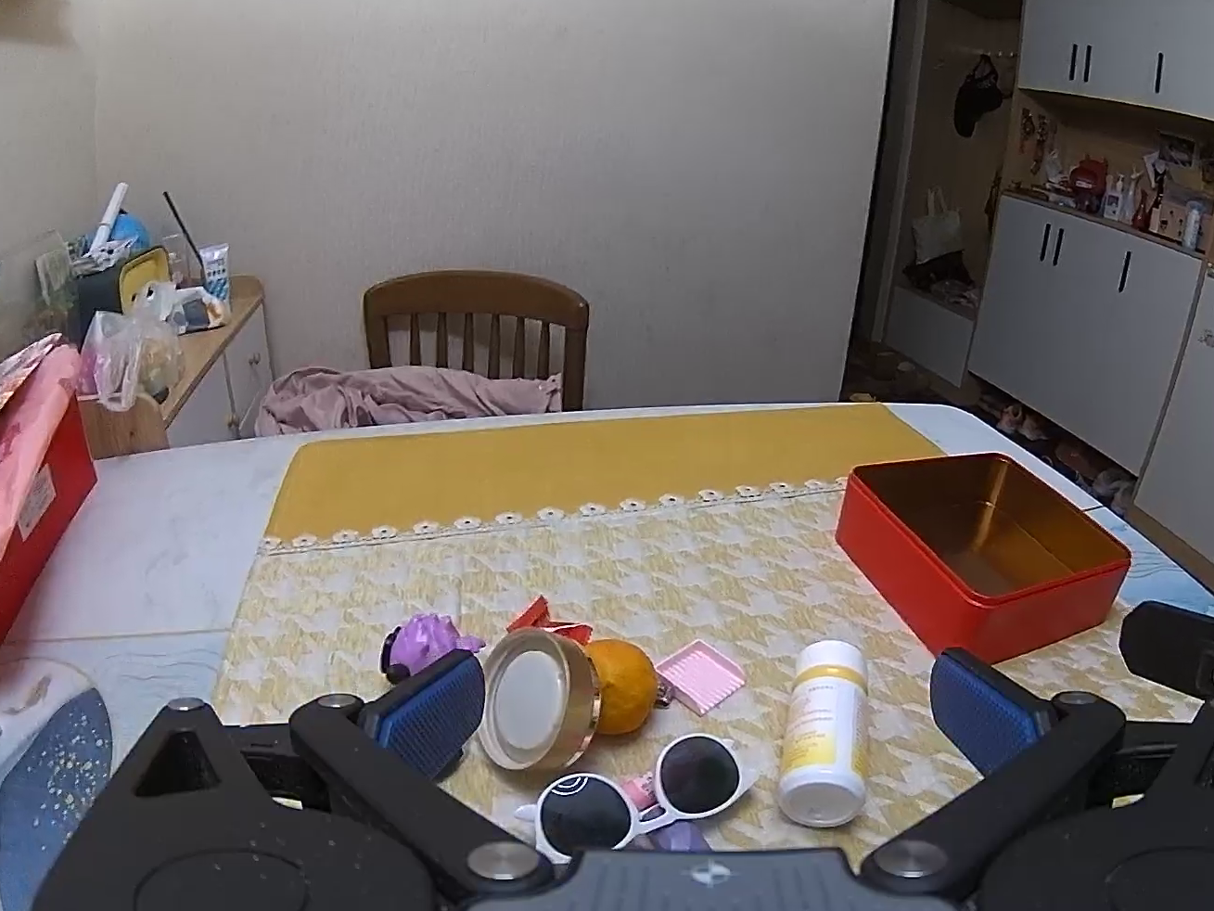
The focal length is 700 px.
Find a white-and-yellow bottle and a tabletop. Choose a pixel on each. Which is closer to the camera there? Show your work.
White-and-yellow bottle: at (823, 745), depth: about 33.2 cm
Tabletop: at (159, 541), depth: about 47.2 cm
Compare the depths: 33.2 < 47.2
Answer: white-and-yellow bottle
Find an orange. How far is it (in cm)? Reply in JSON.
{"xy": [623, 685], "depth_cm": 35.9}
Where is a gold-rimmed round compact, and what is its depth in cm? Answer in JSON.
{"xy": [540, 699], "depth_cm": 33.7}
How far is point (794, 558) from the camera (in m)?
0.555
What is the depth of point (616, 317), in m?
1.403
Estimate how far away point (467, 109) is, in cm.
108.7
